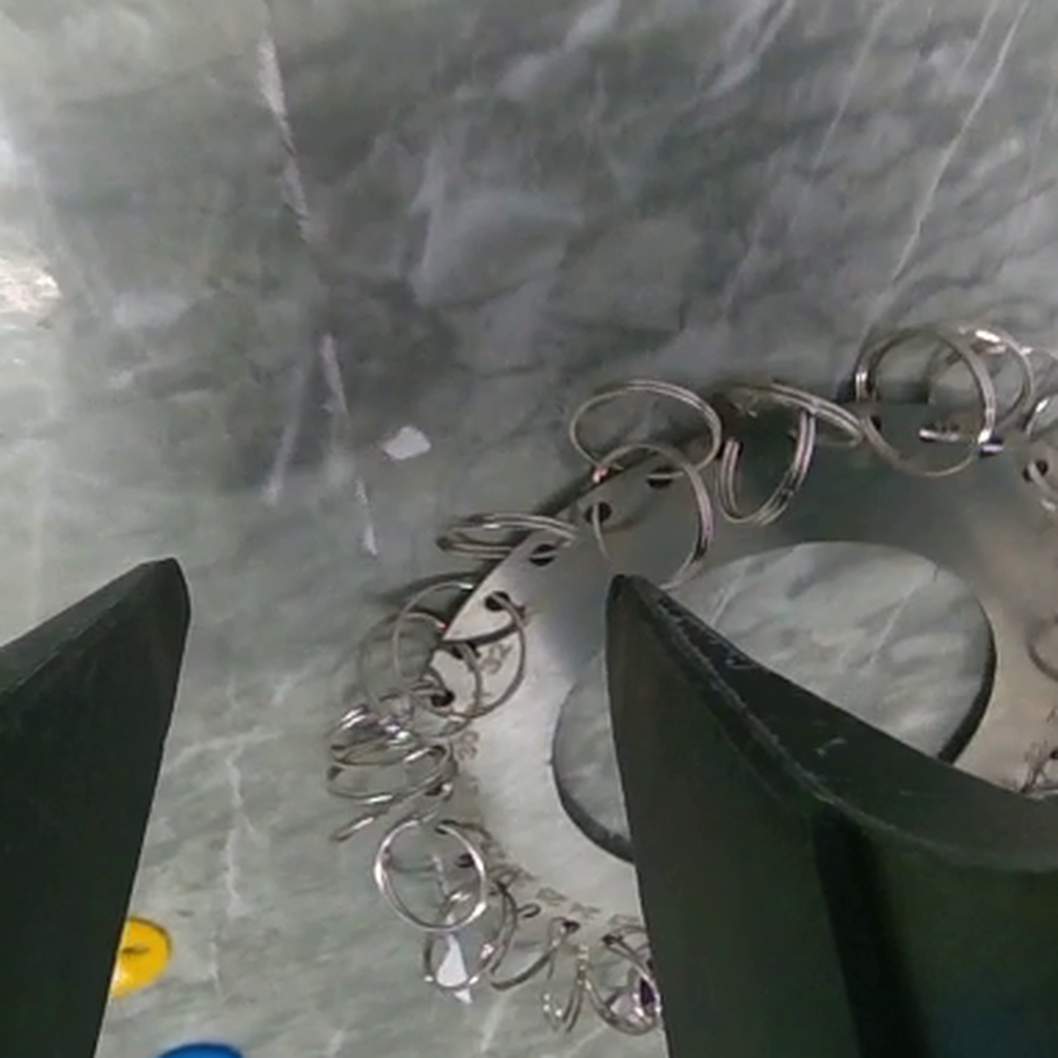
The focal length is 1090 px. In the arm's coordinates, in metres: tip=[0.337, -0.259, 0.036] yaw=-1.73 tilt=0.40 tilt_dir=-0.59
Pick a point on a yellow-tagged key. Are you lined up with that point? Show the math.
Yellow-tagged key: pixel (142, 962)
Going straight down, the gripper lands at: (372, 497)
Gap right in the picture ≈ -0.050 m
Gap up in the picture ≈ -0.110 m
Picture right, in the arm's axes = (cos(yaw), sin(yaw)) = (cos(-1.73), sin(-1.73)) = (-0.159, -0.987)
Picture up, in the arm's axes = (-sin(yaw), cos(yaw)) = (0.987, -0.159)
Move = gap right * picture right + gap up * picture up = -0.050 * (-0.159, -0.987) + (-0.110) * (0.987, -0.159) = (-0.101, 0.067) m
New position = tip + move = (0.337, -0.259) + (-0.101, 0.067) = (0.236, -0.192) m
Distance to move = sqrt((-0.101)^2 + 0.067^2) = 0.121 m
Lined up (within 0.02 m)? 0.121 >= 0.02, so no
